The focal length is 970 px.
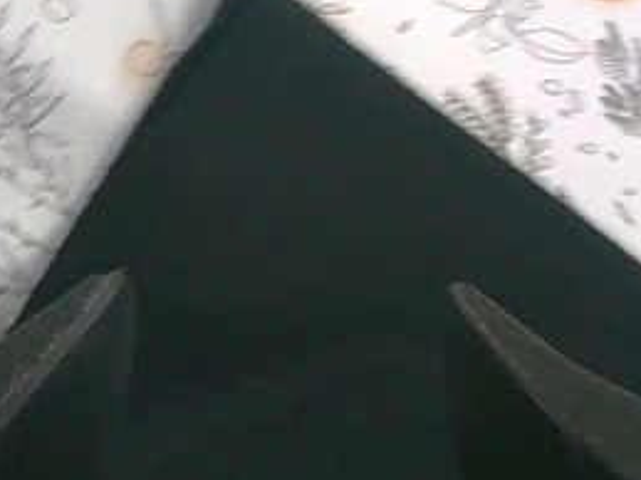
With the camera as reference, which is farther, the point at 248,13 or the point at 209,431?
the point at 209,431

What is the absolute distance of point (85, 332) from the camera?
0.120m

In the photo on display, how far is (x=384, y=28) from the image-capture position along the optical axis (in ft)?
0.791

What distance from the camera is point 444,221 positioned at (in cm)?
25.9

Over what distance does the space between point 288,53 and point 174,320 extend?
7.0cm

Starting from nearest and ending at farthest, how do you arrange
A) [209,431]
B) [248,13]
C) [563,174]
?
[248,13] < [209,431] < [563,174]

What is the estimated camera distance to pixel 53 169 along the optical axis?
0.718 feet

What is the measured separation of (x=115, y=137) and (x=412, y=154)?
0.076m

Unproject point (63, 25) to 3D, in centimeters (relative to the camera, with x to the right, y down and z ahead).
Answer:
(-5.7, -4.8, 21.2)

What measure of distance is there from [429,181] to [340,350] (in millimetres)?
50

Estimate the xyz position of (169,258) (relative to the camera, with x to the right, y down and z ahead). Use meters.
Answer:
(-0.036, 0.004, 0.233)

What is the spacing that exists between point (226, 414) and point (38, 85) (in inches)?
3.70

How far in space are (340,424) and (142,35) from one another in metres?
0.114

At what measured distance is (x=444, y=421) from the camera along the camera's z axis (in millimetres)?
271

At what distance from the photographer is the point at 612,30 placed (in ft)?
0.873

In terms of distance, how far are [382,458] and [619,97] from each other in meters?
0.119

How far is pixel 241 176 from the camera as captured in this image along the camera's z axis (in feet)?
0.772

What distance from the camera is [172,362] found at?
238 mm

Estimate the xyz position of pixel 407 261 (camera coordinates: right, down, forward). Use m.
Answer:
(0.023, 0.005, 0.257)

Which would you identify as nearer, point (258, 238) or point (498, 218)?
point (258, 238)

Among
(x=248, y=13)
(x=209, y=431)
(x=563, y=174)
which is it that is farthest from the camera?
(x=563, y=174)

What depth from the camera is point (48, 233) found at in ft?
0.727
